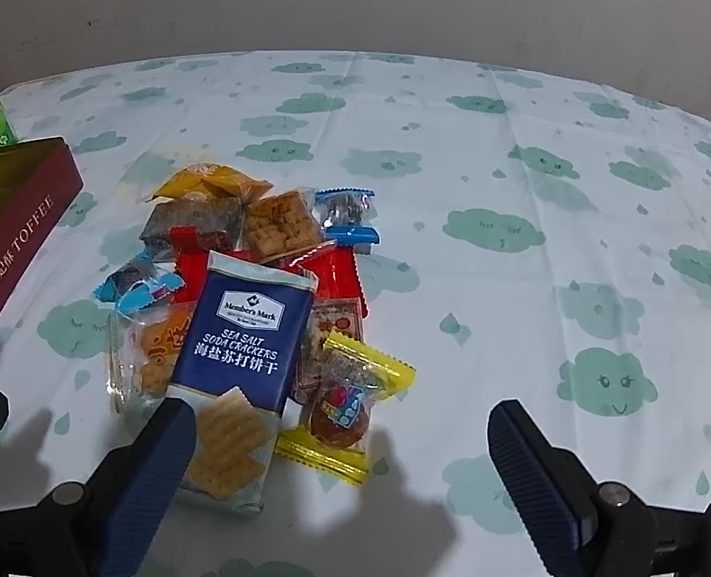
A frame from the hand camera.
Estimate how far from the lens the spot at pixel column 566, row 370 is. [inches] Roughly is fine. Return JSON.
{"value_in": 9}
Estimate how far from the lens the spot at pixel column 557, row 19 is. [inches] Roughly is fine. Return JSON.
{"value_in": 38}
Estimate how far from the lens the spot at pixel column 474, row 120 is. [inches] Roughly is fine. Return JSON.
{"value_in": 16}
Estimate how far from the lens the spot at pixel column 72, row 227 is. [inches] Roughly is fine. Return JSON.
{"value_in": 12}
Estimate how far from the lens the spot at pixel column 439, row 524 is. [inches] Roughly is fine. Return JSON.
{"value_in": 7}
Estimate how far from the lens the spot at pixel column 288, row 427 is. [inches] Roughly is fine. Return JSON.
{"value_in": 8}
